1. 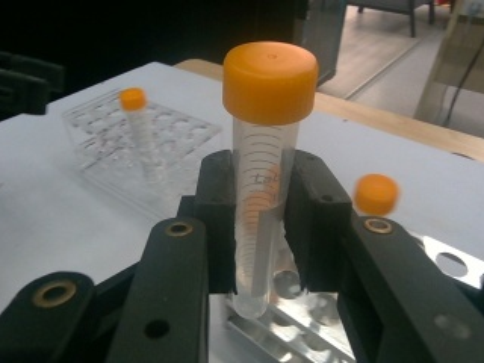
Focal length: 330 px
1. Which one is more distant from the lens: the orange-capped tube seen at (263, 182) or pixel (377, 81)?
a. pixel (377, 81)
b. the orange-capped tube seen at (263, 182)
a
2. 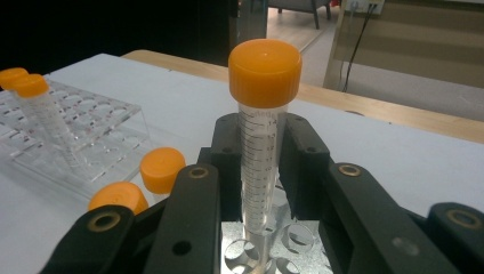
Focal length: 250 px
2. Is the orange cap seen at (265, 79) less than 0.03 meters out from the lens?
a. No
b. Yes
a
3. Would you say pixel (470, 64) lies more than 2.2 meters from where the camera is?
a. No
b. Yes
a
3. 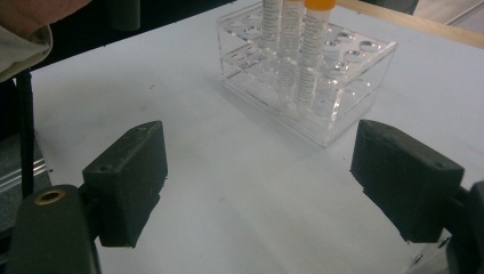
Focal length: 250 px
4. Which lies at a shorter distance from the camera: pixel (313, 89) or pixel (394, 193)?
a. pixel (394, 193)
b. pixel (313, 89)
a
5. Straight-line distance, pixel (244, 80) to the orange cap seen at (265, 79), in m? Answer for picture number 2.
0.005 meters.
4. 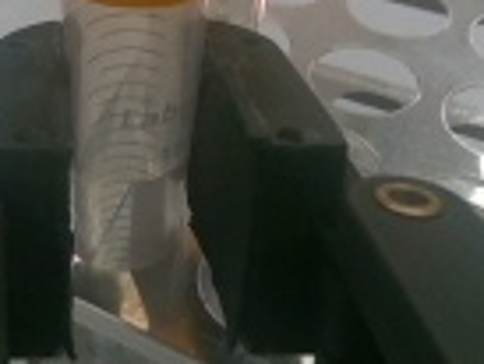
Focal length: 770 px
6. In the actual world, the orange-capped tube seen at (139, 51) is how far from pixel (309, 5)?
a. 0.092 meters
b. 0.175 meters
a
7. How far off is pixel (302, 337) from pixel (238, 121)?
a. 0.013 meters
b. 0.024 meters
b
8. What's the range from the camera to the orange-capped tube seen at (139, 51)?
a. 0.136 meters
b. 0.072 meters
b
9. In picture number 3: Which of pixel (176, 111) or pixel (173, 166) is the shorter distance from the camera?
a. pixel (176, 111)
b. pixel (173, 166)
b
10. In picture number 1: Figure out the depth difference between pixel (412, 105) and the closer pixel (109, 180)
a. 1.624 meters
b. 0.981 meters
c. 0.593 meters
a
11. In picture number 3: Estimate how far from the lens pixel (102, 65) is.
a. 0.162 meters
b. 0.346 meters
b
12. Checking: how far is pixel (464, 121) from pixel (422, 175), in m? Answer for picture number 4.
0.019 meters.
